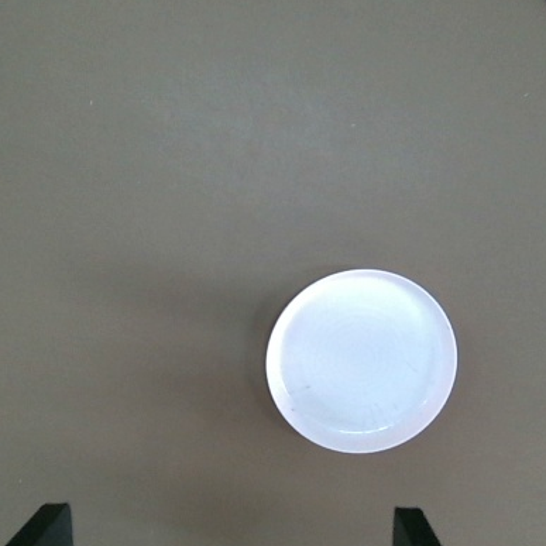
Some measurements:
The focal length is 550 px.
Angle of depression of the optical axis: 83°
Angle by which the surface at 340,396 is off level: 0°
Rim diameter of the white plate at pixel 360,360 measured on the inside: 0.17m
